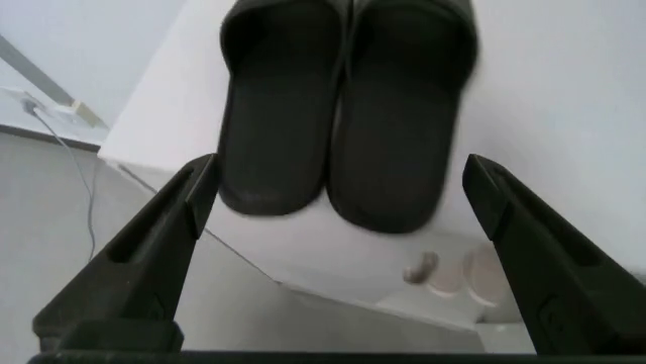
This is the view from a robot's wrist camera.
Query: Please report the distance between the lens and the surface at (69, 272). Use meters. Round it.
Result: I'd say 1.17 m.
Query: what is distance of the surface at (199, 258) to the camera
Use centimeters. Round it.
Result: About 109 cm from the camera.
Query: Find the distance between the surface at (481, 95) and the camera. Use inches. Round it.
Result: 12 in.
